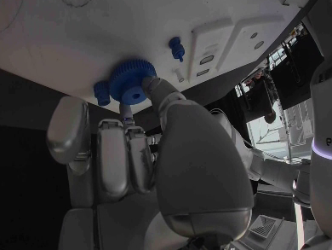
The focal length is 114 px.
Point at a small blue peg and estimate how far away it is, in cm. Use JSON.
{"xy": [176, 47], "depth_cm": 10.9}
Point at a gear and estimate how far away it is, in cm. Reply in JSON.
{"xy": [131, 82], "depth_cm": 12.5}
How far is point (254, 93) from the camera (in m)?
1.16
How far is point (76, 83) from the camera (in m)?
0.11
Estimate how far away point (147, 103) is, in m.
0.25
